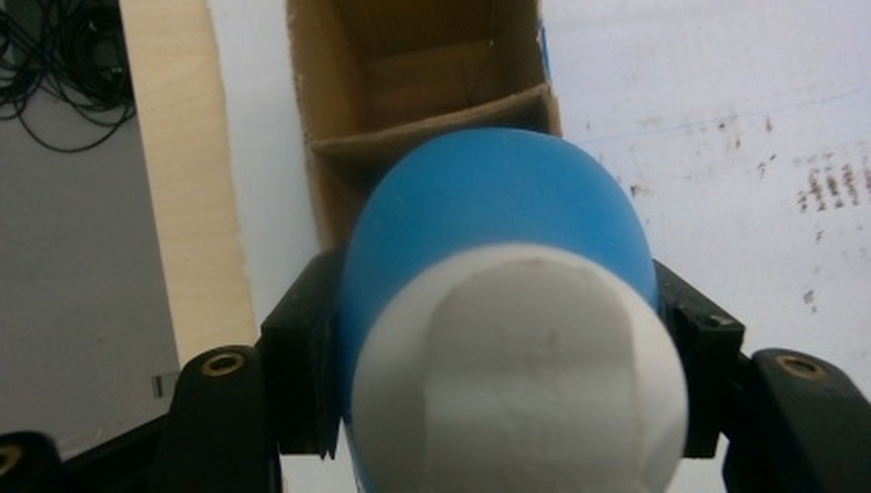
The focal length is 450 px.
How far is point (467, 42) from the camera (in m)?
0.323
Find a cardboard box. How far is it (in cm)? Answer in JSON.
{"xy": [415, 68], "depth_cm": 32.7}
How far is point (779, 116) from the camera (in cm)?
31.1
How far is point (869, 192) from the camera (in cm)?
30.8
